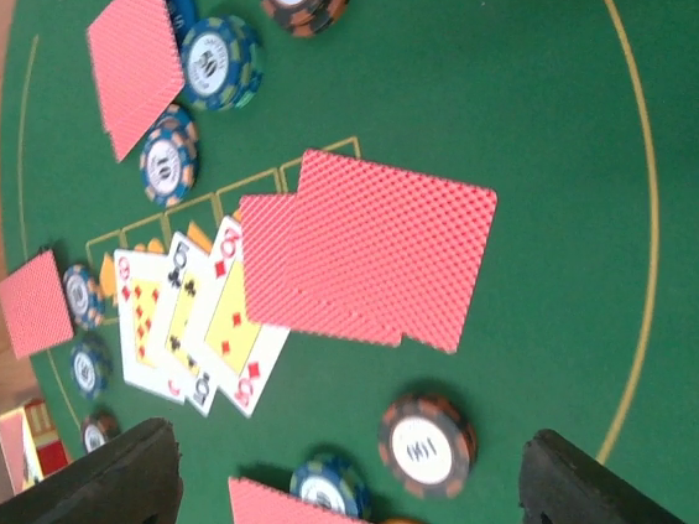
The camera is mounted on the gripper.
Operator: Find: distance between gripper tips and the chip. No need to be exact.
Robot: Approximately 103mm.
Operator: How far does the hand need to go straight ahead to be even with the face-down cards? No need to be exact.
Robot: Approximately 114mm.
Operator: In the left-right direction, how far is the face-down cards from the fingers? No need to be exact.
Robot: Right by 7mm.
